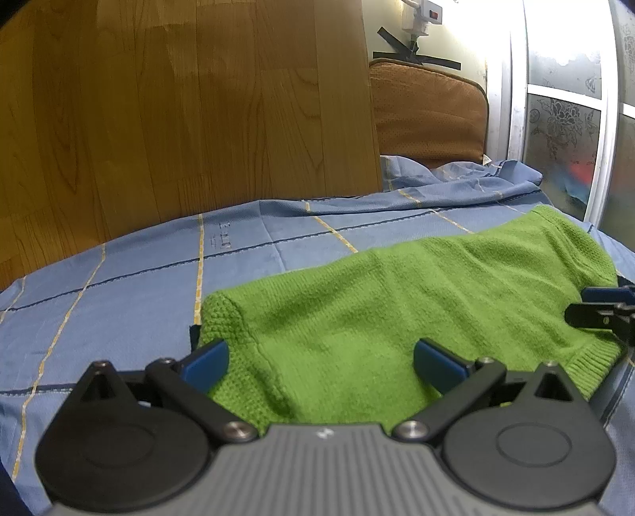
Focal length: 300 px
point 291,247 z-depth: 12 in
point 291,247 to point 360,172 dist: 9 in
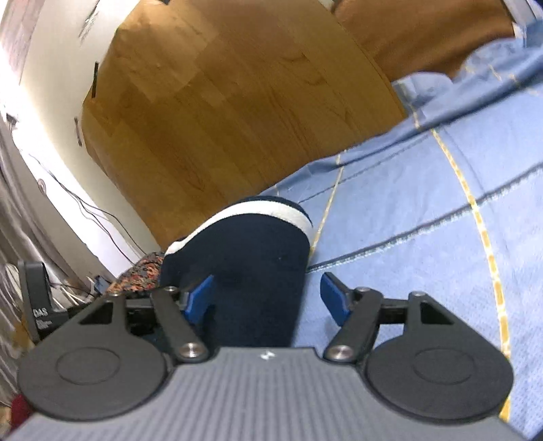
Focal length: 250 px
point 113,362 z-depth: 2 in
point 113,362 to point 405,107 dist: 16 in
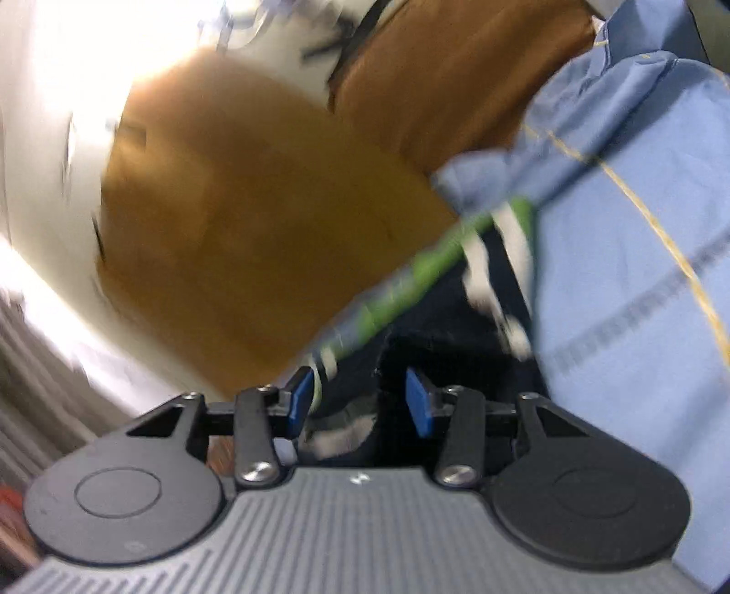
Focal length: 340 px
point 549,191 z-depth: 9 in
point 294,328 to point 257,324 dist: 3 in
